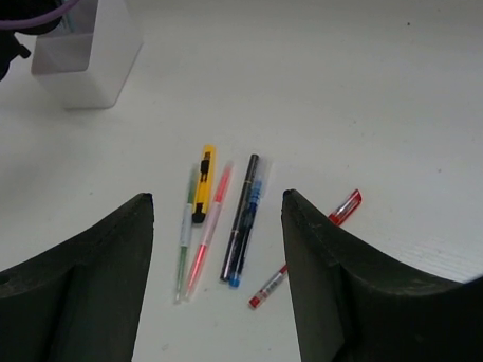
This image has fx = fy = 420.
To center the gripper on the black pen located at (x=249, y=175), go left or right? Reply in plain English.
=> Right!
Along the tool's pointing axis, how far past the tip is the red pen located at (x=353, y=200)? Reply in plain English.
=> Roughly 14cm.
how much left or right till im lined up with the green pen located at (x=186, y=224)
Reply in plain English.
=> 4cm to the left, more or less.
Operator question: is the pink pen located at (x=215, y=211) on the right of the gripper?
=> no
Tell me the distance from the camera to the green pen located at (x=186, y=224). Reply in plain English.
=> Estimated at 43cm.
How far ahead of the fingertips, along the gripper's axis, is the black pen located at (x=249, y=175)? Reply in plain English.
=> 18cm ahead.
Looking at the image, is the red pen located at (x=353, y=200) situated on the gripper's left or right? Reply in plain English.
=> Right, no doubt.
